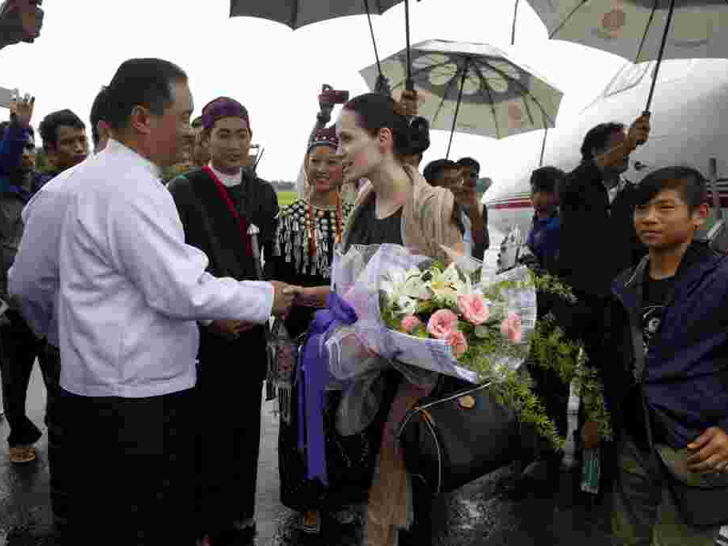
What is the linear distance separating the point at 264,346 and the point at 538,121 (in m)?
6.18

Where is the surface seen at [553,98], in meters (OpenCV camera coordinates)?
(2.52, -2.32, 7.71)

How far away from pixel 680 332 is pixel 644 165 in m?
5.68

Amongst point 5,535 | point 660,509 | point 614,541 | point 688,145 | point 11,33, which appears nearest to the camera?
point 11,33

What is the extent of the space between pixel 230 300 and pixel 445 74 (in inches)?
252

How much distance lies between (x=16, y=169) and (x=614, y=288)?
3.95 m

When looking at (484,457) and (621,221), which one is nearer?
(484,457)

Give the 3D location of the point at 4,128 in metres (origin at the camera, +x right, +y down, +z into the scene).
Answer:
(-2.74, -1.10, 4.36)

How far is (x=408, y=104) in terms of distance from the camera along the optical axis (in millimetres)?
4115

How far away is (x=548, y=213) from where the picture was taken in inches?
217

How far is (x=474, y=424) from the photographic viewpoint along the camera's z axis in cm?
183

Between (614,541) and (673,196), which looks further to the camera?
(614,541)

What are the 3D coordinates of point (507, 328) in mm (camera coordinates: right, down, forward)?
(450, 176, 1822)

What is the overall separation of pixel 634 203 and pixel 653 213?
0.17m

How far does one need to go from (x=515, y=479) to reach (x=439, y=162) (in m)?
2.63

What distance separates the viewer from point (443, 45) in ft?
20.9

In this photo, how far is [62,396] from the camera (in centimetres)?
205

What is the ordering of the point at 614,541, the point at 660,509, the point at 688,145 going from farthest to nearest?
the point at 688,145 > the point at 614,541 > the point at 660,509

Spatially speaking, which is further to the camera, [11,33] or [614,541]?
[614,541]

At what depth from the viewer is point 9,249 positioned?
4.29 m

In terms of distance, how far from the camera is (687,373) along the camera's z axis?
2.10 m

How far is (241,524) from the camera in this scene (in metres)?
3.21

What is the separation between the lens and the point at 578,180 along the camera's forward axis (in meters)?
3.59
